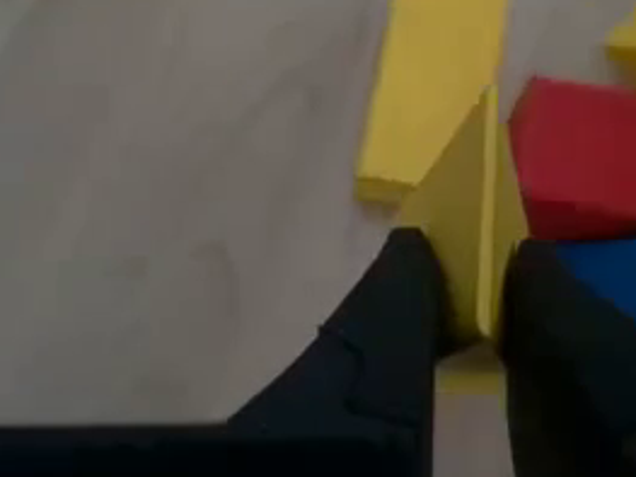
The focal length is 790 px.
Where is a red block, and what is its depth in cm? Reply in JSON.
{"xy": [584, 124], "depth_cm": 17.1}
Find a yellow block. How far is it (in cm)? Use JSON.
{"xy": [438, 64], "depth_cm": 18.9}
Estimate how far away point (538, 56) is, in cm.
21.1
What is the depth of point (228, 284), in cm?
17.9
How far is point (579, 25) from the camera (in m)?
0.216
